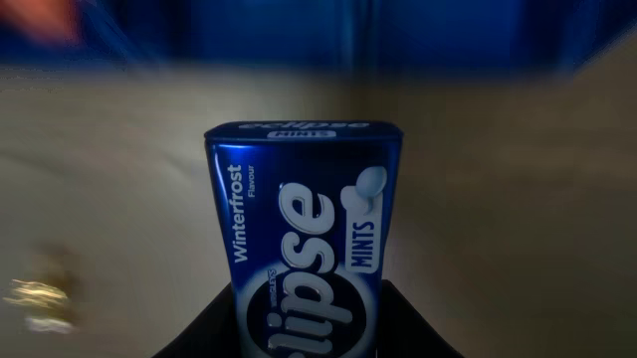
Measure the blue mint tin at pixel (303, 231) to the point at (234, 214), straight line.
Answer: ~0.015 m
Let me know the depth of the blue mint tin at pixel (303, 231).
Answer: ~0.066 m
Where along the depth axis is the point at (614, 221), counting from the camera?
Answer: ~0.195 m
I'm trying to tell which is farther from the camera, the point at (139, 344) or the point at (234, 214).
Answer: the point at (139, 344)
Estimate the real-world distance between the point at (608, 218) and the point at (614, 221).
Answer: ~0.004 m
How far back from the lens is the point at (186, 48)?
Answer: ~0.177 m
